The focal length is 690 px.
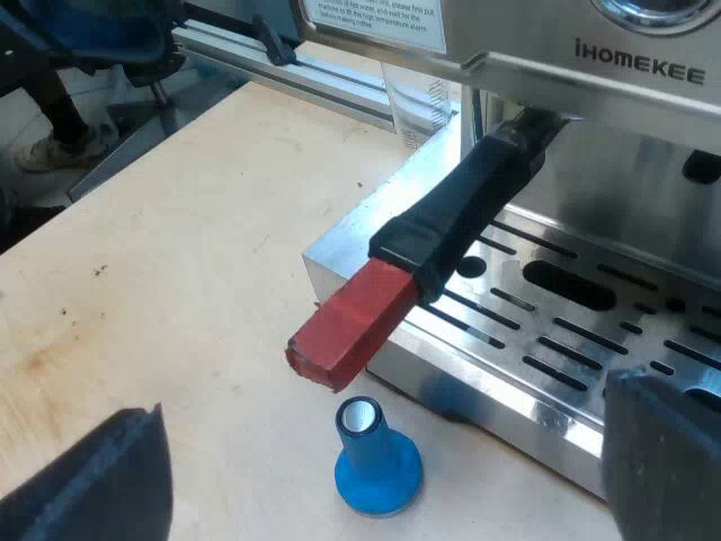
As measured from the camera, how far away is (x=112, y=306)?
53.9 centimetres

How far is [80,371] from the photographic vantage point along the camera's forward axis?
498 millimetres

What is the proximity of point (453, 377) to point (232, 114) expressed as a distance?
427 millimetres

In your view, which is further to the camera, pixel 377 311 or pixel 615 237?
pixel 615 237

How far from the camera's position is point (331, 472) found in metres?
0.41

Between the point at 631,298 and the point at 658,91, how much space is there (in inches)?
7.91

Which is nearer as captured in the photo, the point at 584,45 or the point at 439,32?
the point at 584,45

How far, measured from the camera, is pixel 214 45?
2.468 feet

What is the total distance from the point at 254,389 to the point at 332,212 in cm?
17.2

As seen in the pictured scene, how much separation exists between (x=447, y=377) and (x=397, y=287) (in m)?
0.16

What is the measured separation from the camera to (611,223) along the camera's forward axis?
40.5 centimetres

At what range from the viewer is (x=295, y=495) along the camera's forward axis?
0.40 meters

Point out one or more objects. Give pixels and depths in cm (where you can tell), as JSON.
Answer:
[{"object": "metal rail", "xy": [327, 70], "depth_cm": 66.2}, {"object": "slotted drip tray", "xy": [541, 338], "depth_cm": 37.8}, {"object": "light wooden table", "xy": [169, 271], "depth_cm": 55.4}, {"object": "blue tamper", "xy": [376, 460], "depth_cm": 36.0}, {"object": "measuring glass", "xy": [419, 104]}]

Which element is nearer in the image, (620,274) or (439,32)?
(439,32)

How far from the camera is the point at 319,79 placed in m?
0.65

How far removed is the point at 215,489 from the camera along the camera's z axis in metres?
0.41

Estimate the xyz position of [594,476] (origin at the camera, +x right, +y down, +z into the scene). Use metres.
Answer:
(0.111, 0.096, 0.344)

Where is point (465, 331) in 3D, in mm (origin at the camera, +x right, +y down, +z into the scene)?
(54, 28, 389)
